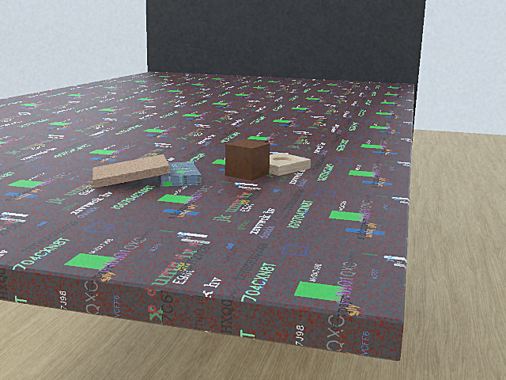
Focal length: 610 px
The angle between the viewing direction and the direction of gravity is 74°.
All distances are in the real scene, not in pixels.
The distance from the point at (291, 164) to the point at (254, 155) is 64 mm.
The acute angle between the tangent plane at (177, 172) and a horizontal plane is 1°.
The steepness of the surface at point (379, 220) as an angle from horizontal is 0°.
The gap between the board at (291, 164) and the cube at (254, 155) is 4 mm.
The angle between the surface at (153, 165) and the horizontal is 8°.
